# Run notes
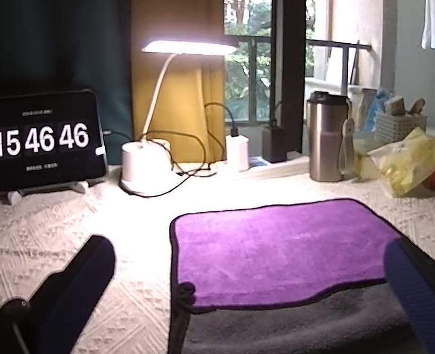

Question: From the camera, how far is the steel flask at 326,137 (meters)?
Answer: 0.558 m

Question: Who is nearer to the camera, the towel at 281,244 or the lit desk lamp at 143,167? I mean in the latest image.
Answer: the towel

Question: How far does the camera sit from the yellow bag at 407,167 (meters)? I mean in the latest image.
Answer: 0.480 m

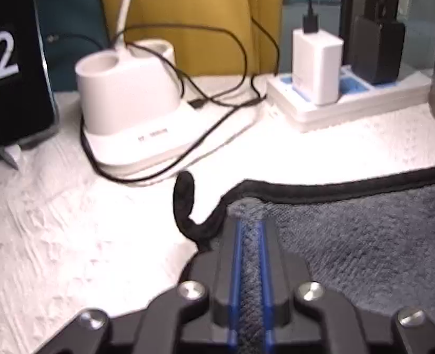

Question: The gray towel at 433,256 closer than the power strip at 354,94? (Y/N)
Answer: Y

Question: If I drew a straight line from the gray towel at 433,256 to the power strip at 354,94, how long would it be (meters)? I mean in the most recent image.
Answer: 0.200 m

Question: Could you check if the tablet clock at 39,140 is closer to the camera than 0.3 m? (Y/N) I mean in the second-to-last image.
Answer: N

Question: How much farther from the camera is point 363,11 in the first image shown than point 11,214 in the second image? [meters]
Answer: 1.994 m

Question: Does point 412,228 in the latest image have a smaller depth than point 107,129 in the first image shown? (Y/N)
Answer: Y

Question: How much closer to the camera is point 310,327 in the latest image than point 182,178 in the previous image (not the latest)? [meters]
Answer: 0.538 m

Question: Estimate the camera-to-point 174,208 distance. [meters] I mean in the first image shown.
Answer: 0.495 m

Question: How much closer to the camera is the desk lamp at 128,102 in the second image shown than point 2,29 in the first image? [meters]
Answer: 0.227 m

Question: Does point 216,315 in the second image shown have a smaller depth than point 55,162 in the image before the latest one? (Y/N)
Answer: Y

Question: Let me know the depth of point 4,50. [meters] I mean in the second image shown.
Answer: 0.246 m

